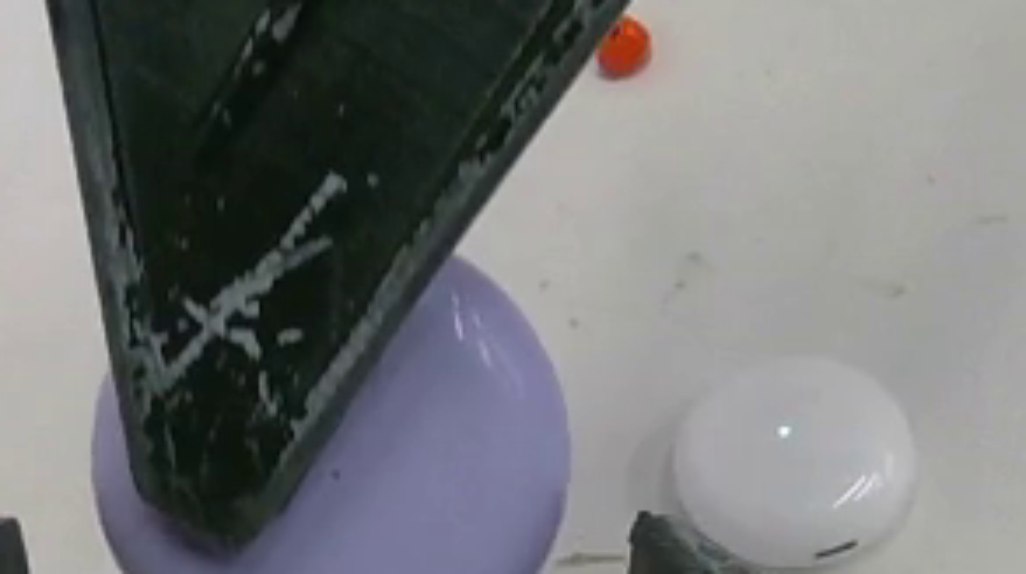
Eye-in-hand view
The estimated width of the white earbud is 4.9 cm.
